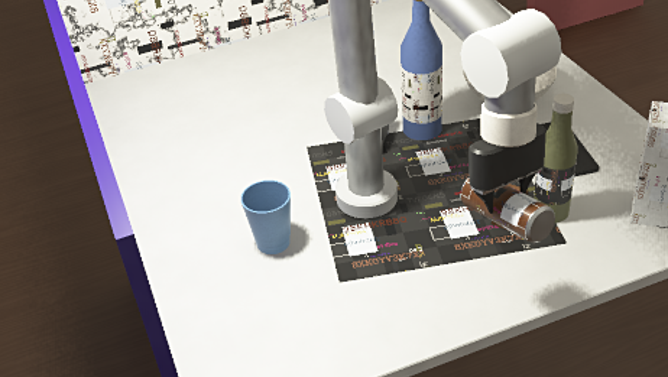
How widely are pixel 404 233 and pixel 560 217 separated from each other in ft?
0.856

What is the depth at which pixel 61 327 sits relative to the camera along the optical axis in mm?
2197

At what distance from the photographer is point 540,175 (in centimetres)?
139.2

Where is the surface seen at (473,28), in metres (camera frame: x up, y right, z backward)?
(0.198, 0.172, -1.051)

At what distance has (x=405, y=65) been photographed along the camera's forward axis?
154.8 centimetres

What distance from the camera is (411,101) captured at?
158.9 centimetres

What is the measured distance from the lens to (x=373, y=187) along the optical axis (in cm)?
146.2

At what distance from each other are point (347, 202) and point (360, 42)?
0.307m

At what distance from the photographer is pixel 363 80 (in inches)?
52.08

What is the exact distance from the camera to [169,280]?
4.598 feet

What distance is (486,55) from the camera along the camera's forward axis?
1.030 meters

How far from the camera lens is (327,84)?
1819 mm

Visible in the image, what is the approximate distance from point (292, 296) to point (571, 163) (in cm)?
49.3

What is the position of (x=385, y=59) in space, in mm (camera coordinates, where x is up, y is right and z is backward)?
(284, 113, -1875)

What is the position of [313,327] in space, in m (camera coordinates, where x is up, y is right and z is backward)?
(-0.214, -0.032, -1.302)
